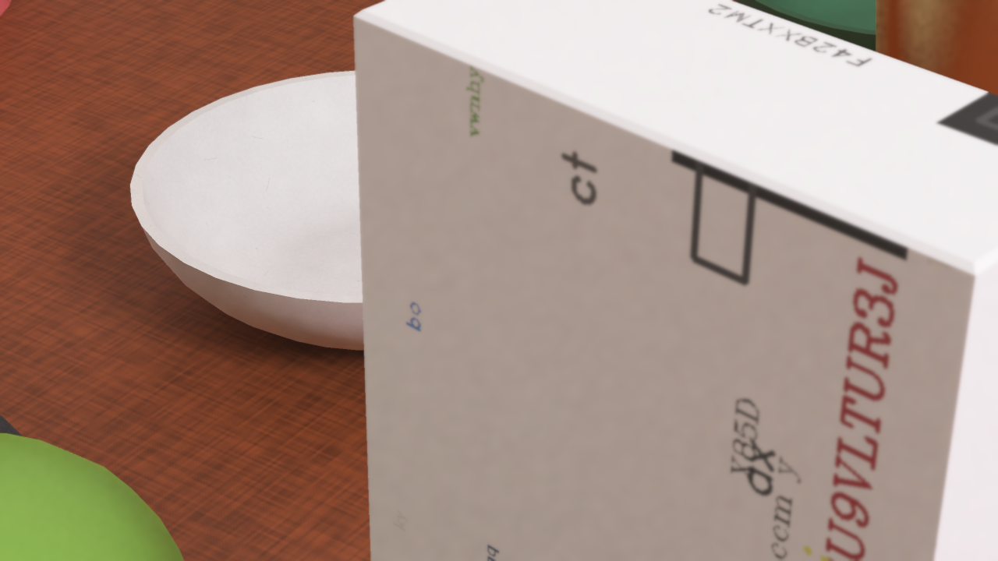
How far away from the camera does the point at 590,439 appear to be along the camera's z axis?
25.5cm

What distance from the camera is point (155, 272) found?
0.550 m

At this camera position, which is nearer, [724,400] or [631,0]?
[724,400]

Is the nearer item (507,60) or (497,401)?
(507,60)

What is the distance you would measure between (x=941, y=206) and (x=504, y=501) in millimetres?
82

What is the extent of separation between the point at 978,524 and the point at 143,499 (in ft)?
0.894

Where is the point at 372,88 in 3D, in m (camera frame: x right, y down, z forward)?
(-0.016, -0.024, 0.259)

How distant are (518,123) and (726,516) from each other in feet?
0.171

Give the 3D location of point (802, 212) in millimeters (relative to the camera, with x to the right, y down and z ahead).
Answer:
(32, -7, 217)

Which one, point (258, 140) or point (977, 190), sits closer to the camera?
point (977, 190)

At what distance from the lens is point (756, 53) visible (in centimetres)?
24.6

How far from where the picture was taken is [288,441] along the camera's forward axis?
1.589ft

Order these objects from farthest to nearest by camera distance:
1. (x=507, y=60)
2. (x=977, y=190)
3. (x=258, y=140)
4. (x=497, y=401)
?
(x=258, y=140)
(x=497, y=401)
(x=507, y=60)
(x=977, y=190)

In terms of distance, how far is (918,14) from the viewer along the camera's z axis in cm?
51.5

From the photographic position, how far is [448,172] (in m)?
0.255

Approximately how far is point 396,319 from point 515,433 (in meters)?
0.023

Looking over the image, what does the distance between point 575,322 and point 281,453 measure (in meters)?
0.242

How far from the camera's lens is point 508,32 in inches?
9.87

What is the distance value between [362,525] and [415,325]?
0.632 feet

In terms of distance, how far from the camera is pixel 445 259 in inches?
10.31

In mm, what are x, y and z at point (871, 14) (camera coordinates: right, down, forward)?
(123, -88, 687)

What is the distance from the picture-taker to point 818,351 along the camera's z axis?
22.3 cm

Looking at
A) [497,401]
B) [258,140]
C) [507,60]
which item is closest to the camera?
[507,60]
